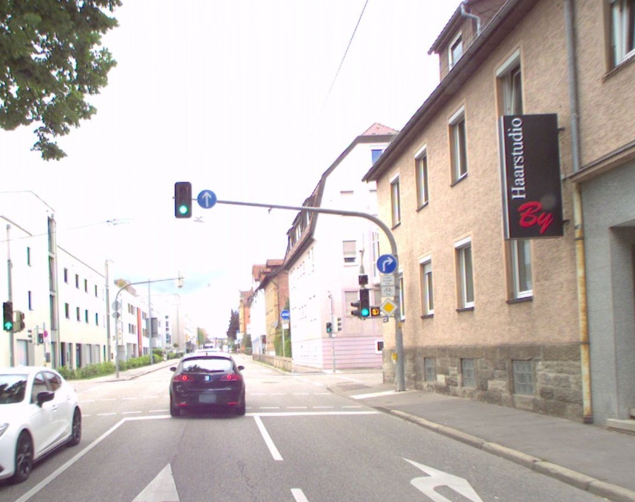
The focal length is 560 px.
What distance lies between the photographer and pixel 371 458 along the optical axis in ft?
24.6

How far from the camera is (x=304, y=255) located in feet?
124

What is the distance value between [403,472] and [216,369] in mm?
6666

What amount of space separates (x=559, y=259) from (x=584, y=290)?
0.90 m

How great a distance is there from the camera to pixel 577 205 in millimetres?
9872

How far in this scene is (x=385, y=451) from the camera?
26.1 ft

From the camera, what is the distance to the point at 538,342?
35.9 feet

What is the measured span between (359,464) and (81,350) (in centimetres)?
4500

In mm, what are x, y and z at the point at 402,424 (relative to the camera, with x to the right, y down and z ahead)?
(1551, 3265, 10732)

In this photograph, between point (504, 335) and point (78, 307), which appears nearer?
point (504, 335)

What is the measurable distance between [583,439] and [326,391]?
1152cm

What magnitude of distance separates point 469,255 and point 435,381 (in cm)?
353

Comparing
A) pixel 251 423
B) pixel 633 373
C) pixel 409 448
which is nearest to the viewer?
pixel 409 448

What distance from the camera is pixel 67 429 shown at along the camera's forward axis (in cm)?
811

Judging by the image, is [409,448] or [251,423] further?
[251,423]

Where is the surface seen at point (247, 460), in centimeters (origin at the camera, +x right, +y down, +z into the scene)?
(-95, 280, 725)

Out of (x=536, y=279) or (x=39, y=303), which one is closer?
(x=536, y=279)

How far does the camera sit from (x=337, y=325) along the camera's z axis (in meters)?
30.8

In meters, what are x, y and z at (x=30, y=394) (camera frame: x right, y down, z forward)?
(-4.56, 2.20, 8.03)

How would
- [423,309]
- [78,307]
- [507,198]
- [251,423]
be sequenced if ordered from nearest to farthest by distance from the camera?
1. [507,198]
2. [251,423]
3. [423,309]
4. [78,307]

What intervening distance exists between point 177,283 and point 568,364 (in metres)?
25.6

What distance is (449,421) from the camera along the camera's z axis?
10460 millimetres

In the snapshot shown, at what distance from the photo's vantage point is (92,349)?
165ft
